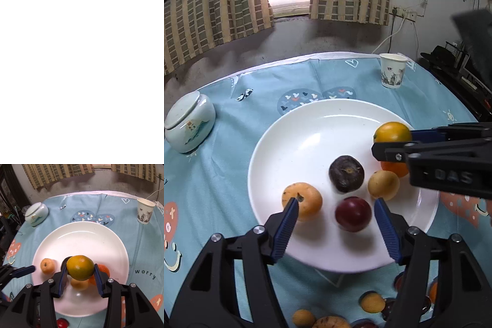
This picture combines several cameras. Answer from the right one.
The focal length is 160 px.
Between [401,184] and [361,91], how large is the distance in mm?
226

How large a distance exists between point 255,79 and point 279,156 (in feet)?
0.932

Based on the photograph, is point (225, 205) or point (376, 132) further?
point (225, 205)

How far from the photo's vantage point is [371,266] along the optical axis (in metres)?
0.122

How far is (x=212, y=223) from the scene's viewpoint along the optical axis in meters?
0.164

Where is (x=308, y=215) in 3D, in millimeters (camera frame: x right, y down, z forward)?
(-21, 54, 155)

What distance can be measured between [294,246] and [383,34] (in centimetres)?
116.7

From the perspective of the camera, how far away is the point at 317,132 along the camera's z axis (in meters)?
0.239

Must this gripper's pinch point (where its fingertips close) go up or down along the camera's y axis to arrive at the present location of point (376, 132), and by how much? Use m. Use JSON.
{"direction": "up", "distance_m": 0.063}

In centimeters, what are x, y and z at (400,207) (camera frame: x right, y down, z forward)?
(9.3, 5.7, 17.9)

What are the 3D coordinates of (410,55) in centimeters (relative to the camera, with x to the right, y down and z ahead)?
(62.9, -84.2, 85.5)

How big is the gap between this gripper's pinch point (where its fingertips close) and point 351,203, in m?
0.026

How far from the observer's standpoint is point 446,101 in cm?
30.6

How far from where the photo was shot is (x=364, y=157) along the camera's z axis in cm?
22.0

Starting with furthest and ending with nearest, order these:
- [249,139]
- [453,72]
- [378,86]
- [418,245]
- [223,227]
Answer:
[453,72] > [378,86] > [249,139] > [223,227] > [418,245]

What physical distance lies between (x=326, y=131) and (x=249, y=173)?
0.133 metres

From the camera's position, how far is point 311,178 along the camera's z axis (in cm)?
20.2

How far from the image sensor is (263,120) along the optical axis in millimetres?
264

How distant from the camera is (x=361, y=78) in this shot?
0.342m

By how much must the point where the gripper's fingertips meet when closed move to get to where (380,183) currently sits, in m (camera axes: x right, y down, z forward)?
(0.052, -0.009, 0.033)

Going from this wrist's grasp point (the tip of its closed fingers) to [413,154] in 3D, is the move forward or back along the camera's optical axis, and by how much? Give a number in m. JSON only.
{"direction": "back", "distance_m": 0.057}

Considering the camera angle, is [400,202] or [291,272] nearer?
[291,272]

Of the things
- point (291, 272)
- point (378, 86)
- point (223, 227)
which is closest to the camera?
point (291, 272)

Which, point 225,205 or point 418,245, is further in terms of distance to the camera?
point 225,205

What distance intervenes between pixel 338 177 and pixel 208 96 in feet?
1.451

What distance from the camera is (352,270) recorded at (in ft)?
0.395

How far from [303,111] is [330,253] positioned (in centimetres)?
20.4
